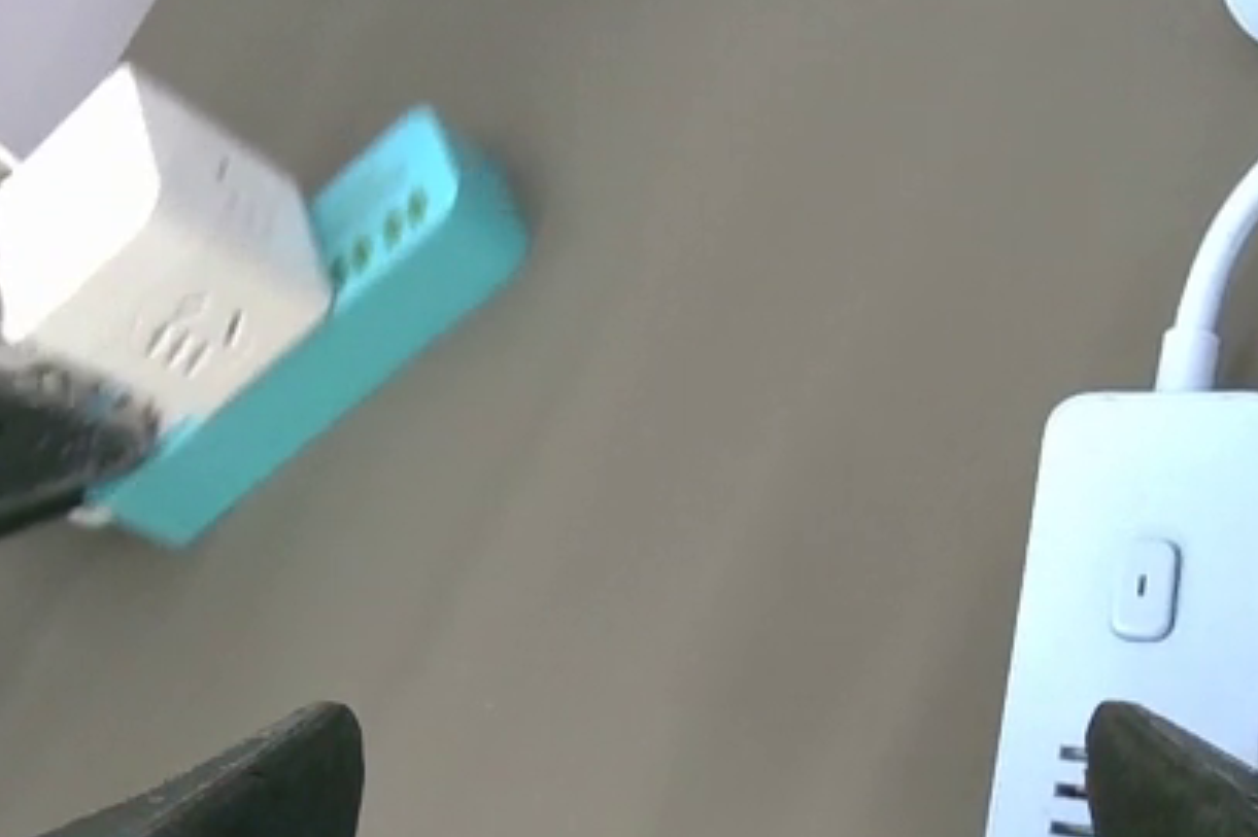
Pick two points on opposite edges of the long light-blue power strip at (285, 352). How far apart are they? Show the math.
True size ≈ 15.9 cm
Opposite edges: (109, 514), (490, 166)
Size in the image = sqrt((490 - 109)^2 + (514 - 166)^2) = 516 px
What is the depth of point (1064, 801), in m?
0.201
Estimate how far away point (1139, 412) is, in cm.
21.8
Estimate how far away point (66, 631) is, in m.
0.407
